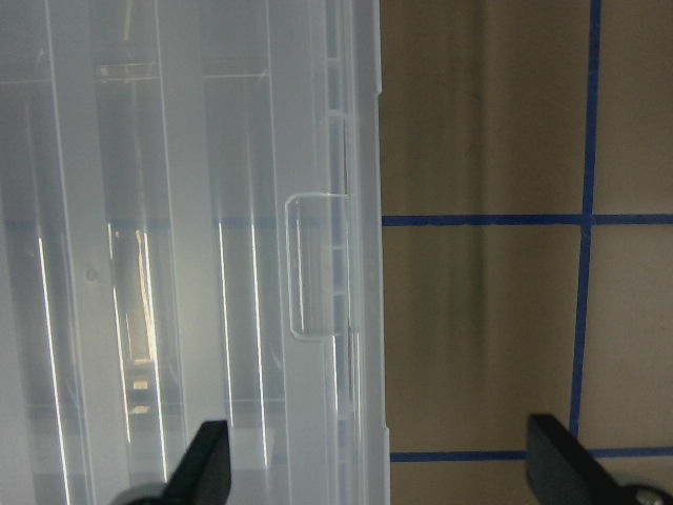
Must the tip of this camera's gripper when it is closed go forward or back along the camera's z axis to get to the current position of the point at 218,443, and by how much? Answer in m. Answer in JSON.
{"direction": "back", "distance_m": 0.027}

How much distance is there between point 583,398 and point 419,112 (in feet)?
1.061

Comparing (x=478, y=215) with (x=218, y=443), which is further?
(x=478, y=215)

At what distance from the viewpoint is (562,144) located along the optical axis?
1.484 ft

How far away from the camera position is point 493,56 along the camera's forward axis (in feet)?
1.448

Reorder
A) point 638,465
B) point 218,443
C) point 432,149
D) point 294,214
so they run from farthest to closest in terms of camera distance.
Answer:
point 638,465 > point 432,149 > point 294,214 > point 218,443

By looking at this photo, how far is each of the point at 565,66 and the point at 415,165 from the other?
0.161 metres

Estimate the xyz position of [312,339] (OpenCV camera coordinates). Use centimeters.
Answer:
(-1.8, 6.1, 34.6)

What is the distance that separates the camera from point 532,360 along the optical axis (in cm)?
47.9

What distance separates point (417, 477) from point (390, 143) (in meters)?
0.332

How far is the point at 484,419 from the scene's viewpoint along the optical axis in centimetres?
48.7

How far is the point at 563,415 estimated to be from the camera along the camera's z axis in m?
0.487

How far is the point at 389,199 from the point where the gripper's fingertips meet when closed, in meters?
0.318

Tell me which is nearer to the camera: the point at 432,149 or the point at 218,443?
the point at 218,443

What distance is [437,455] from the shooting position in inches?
19.41

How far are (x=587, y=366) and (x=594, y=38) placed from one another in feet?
1.013

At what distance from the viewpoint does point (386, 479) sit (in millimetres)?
307

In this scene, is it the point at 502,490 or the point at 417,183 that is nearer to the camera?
the point at 417,183

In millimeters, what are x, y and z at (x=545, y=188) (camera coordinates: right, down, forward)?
(193, -60, 457)

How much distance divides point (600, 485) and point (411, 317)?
0.364 metres

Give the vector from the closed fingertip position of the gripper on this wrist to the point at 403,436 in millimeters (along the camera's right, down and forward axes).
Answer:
(53, 126, 328)

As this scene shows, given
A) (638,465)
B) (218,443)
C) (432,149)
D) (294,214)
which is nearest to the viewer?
(218,443)

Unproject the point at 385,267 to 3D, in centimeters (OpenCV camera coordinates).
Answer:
(4.5, 1.5, 46.6)

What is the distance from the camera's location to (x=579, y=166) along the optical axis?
455mm

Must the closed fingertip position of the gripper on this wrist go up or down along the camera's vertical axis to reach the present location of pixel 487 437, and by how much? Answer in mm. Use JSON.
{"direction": "down", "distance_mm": 127}

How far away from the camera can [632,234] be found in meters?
0.464

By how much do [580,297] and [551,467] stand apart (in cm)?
38.7
